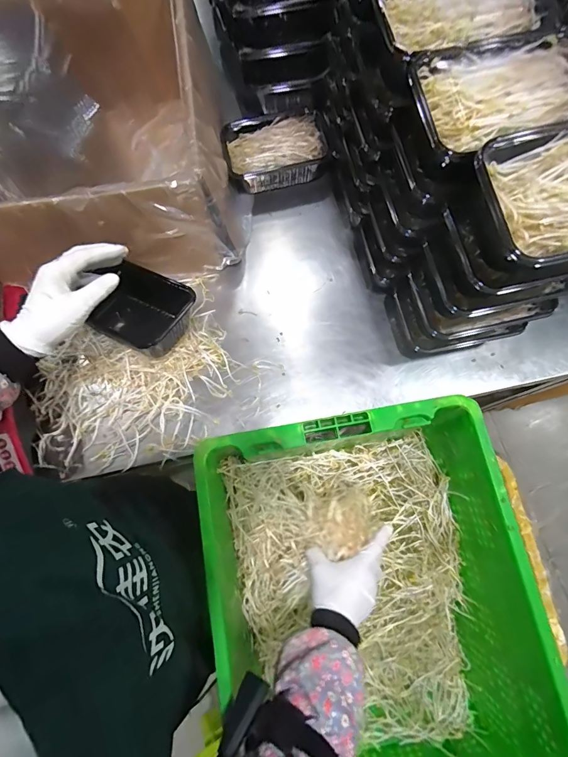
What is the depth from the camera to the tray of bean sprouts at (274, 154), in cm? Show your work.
Edge pixels: (223, 151), (326, 151)
True span across the line of sight ~ 19.1 cm
Span in pixels = 326 - 223 = 103 px
Focal length ~ 360 px
Distance from the camera = focal length * true span / span in pixels = 360 * 19.1 / 103 = 66.8 cm
